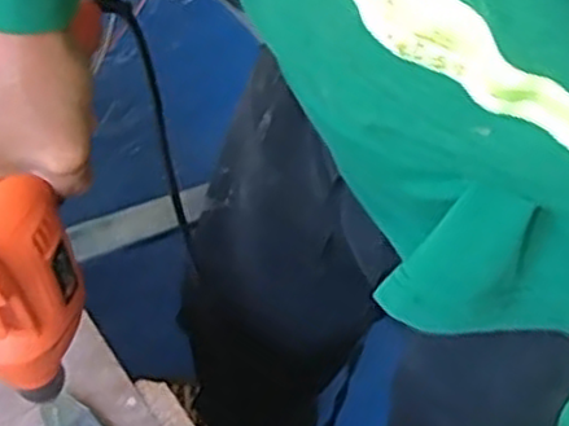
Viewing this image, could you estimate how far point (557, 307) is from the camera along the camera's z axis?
0.397m

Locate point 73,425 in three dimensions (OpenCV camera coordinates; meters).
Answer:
(-0.155, 0.153, 0.621)

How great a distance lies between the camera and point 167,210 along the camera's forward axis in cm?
76.0

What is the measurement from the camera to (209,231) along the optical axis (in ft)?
2.597

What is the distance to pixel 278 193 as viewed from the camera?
2.215ft

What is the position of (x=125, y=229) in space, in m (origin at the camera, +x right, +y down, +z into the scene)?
(-0.142, 0.014, 0.747)

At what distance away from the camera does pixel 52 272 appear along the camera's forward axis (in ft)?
1.512

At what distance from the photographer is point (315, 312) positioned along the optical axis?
0.744m

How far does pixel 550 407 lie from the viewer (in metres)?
0.465

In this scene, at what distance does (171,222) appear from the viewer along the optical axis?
2.498 feet

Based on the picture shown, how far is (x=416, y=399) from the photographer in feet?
1.940
